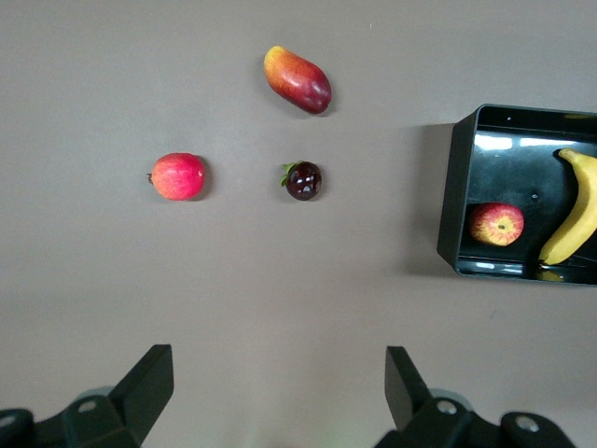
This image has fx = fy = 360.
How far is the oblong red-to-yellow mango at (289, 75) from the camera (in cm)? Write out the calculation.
True span ~ 11.5 cm
Edges: (264, 62), (331, 98)
Span in pixels = sqrt((331 - 264)**2 + (98 - 62)**2) = 76 px
Distance from the camera = focal length * true span / span in pixels = 360 * 11.5 / 76 = 54.5 cm
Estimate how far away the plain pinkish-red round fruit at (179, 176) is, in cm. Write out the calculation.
True span ~ 7.9 cm
Edges: (150, 176), (203, 176)
Span in pixels = 203 - 150 = 53 px
Distance from the camera = focal length * true span / span in pixels = 360 * 7.9 / 53 = 53.7 cm
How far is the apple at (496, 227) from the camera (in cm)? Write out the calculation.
True span ~ 6.4 cm
Edges: (496, 203), (496, 245)
Span in pixels = 245 - 203 = 42 px
Distance from the camera = focal length * true span / span in pixels = 360 * 6.4 / 42 = 54.9 cm
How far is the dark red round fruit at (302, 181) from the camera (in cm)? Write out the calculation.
True span ~ 6.4 cm
Edges: (281, 181), (321, 181)
Span in pixels = 321 - 281 = 40 px
Distance from the camera = focal length * true span / span in pixels = 360 * 6.4 / 40 = 57.6 cm
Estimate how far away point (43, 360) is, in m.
0.664
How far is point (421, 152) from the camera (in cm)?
59.8
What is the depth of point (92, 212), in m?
0.622
